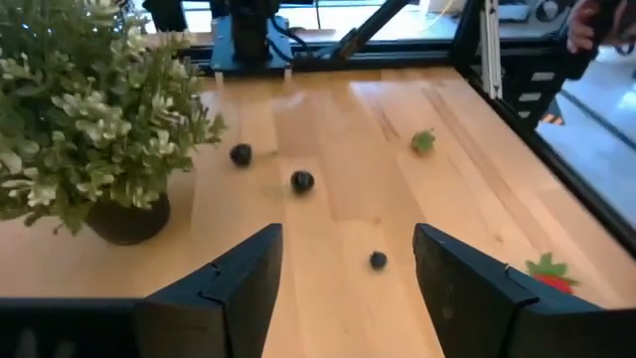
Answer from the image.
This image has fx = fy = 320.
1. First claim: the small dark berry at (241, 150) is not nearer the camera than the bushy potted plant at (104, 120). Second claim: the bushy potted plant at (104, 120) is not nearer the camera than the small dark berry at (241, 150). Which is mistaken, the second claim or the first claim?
The second claim
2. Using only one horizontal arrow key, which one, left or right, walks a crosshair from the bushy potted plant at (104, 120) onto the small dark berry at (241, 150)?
Right
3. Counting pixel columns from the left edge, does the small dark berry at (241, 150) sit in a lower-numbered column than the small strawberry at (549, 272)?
Yes
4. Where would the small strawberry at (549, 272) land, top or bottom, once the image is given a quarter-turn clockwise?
Bottom
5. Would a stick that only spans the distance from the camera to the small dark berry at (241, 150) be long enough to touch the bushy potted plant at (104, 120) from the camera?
Yes
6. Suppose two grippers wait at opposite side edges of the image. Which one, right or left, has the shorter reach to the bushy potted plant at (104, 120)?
Left
